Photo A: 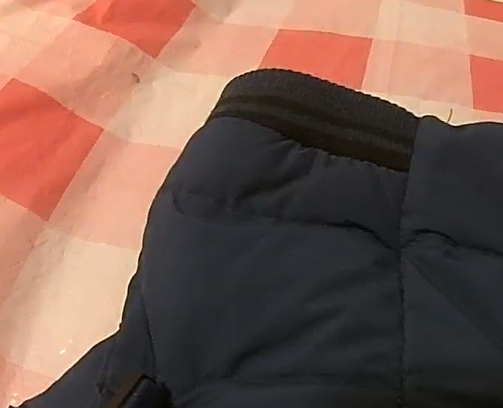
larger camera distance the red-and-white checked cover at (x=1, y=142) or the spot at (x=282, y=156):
The red-and-white checked cover at (x=1, y=142).
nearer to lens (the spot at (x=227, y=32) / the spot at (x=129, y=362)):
The spot at (x=129, y=362).
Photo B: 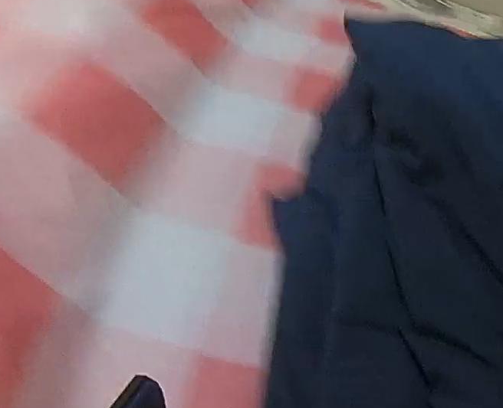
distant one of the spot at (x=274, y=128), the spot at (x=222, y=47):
The spot at (x=222, y=47).
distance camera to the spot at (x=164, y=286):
185mm.
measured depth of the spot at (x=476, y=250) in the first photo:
119mm.
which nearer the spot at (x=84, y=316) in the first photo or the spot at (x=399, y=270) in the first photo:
The spot at (x=399, y=270) in the first photo.
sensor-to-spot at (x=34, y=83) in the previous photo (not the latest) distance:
210mm.
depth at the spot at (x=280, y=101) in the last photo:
289mm.
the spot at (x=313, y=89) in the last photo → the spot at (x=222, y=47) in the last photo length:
69mm.
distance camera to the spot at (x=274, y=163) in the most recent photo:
247mm.
